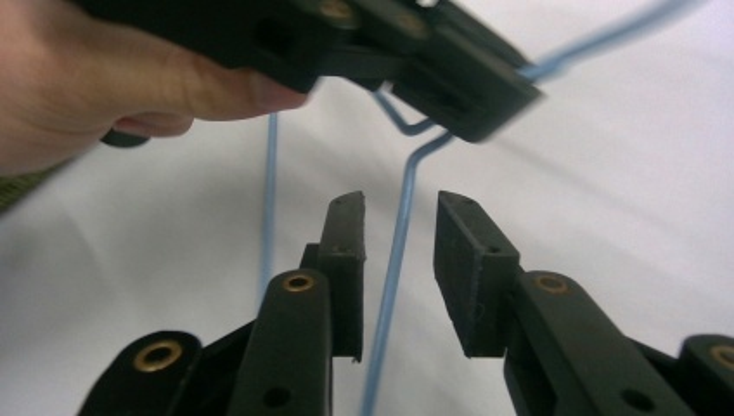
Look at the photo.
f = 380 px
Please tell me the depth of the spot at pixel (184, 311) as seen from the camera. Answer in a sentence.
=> The picture puts the spot at pixel (184, 311) at a depth of 190 millimetres.
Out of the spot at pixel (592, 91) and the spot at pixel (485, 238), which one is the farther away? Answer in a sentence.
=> Checking the spot at pixel (592, 91) against the spot at pixel (485, 238), the farther from the camera turns out to be the spot at pixel (592, 91).
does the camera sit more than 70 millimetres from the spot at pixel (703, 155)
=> Yes.
